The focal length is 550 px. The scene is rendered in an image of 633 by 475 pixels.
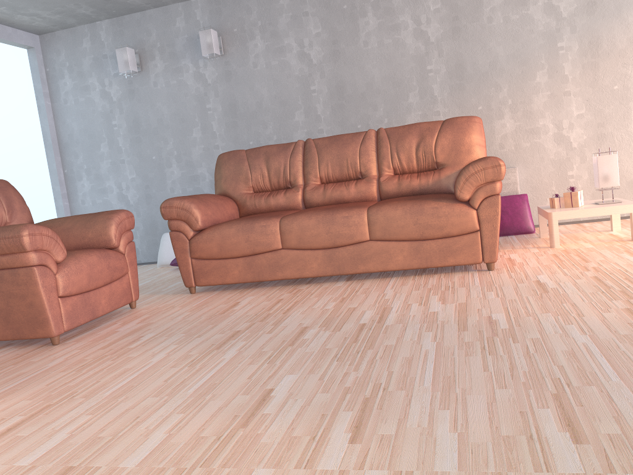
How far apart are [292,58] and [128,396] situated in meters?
3.84

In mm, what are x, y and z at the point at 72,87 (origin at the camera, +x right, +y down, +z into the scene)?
(-2509, -1538, 5625)

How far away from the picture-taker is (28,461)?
150 centimetres

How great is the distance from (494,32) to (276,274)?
283cm

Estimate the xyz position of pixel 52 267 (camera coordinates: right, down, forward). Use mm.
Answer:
(-1322, 150, 2743)

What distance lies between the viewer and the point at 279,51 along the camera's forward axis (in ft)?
16.6

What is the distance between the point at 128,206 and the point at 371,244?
129 inches

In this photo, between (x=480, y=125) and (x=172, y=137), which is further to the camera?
(x=172, y=137)

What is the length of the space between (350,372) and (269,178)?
2.52 metres

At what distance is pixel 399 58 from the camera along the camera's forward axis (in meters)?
4.79

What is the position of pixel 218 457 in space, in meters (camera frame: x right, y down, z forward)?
(-0.25, 0.55, 1.38)

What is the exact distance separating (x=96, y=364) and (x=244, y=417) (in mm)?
1029

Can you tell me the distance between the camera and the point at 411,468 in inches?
47.9

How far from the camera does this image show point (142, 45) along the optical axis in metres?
5.37

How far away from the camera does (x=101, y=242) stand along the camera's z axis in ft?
10.7

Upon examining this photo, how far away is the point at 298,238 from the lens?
11.1 ft

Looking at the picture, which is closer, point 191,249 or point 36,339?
point 36,339

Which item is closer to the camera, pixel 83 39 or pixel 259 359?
pixel 259 359

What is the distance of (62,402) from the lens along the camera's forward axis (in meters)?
1.93

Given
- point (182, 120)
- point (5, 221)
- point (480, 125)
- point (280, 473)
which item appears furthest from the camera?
point (182, 120)

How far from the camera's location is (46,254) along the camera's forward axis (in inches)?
107

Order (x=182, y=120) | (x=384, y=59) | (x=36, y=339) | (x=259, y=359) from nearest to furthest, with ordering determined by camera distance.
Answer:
(x=259, y=359) → (x=36, y=339) → (x=384, y=59) → (x=182, y=120)

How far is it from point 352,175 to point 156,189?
2449mm
